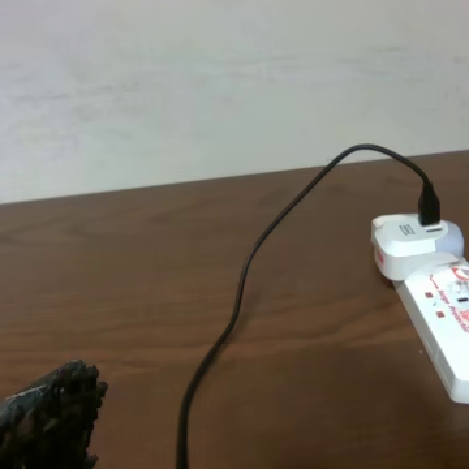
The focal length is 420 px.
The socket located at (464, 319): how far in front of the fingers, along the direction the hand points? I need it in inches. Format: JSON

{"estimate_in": 6.8}

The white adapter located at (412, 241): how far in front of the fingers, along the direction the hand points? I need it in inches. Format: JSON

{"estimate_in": 9.1}

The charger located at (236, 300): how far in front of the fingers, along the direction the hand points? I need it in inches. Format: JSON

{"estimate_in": 9.3}

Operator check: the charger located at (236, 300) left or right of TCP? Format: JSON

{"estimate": "left"}

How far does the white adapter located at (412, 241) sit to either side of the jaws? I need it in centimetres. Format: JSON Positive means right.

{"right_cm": 9.5}

